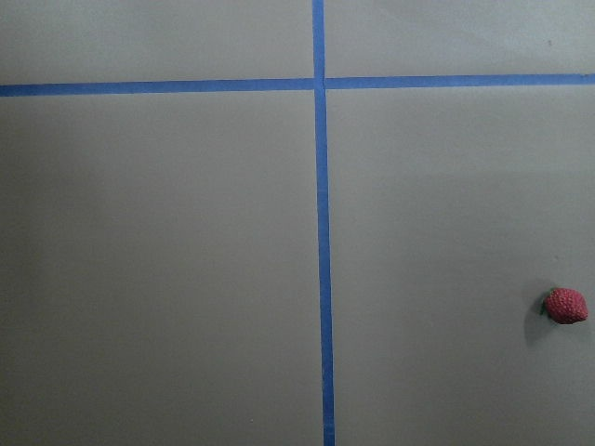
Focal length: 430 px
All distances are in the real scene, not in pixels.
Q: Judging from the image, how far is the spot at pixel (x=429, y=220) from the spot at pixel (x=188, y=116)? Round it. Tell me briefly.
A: 23cm
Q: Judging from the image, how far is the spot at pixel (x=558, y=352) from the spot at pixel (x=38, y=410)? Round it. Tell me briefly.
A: 46cm
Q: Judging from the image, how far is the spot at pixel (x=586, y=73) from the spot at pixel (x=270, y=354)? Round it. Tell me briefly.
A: 37cm
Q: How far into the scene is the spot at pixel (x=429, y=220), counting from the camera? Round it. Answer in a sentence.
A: It's about 38cm away.
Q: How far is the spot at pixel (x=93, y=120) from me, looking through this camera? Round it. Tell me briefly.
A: About 37cm.
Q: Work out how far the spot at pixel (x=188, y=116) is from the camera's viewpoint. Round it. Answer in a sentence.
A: That's 37cm.
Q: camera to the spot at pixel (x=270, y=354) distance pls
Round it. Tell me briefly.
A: Approximately 38cm.
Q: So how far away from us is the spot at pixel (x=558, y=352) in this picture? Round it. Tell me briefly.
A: Approximately 38cm.
